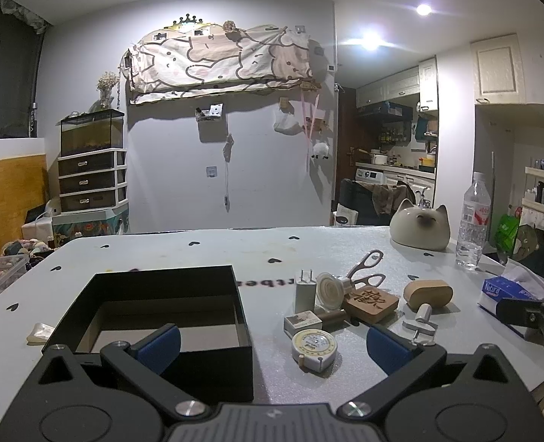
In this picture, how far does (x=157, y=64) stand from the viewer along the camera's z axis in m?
1.252

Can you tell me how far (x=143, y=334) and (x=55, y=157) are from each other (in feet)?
5.090

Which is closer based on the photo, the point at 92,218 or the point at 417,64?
the point at 92,218

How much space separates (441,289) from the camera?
380mm

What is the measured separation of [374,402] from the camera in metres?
0.055

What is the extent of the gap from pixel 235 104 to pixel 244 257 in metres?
1.073

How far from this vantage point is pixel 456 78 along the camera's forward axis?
162.6cm

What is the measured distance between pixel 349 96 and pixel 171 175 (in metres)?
2.976

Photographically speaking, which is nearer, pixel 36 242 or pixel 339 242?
pixel 339 242

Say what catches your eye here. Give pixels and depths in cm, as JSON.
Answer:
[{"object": "wooden block", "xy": [372, 301], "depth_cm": 37.9}]

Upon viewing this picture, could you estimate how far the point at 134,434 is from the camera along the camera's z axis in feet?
0.131

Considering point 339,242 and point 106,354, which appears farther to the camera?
point 339,242

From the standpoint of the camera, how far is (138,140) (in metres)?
1.367

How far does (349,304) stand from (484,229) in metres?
0.429

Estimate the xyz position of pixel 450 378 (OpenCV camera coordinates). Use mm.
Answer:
(62, 51, 71)

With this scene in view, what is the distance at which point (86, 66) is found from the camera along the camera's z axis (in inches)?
46.63

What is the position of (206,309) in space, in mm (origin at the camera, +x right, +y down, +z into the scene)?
(-92, 123, 376)

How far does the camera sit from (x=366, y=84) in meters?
3.188
